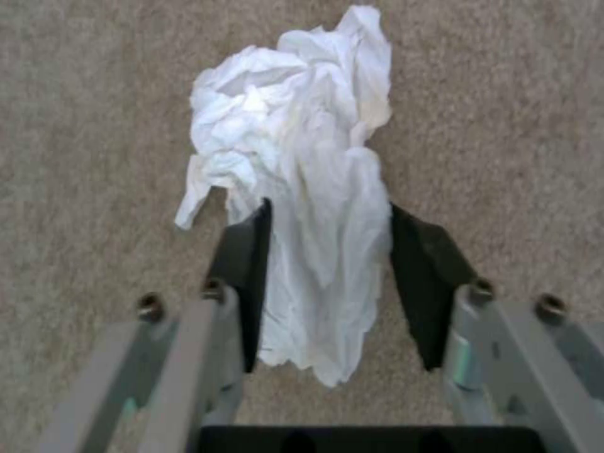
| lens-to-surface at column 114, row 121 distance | 154 mm |
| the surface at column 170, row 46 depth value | 148 mm |
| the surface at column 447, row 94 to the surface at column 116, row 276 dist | 169 mm |
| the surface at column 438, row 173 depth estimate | 129 mm |
